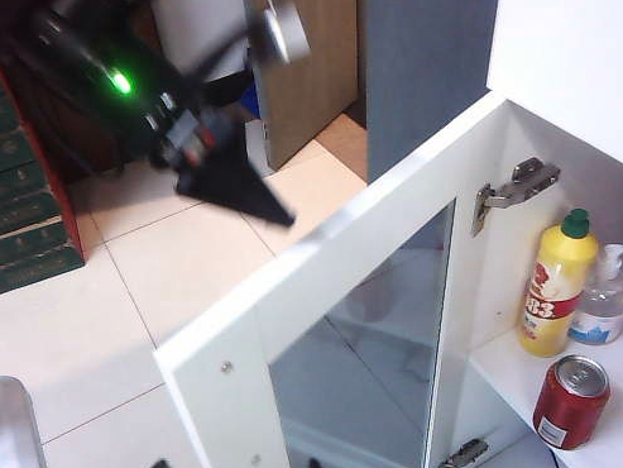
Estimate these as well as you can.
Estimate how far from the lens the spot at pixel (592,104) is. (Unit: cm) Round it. roughly 45 cm
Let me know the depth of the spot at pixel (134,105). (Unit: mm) roughly 337 mm
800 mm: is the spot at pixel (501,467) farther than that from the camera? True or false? true
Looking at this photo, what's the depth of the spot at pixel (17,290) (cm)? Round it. roughly 170 cm
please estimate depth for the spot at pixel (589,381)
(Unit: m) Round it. roughly 0.63 m
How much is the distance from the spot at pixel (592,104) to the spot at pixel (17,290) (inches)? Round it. roughly 66 in
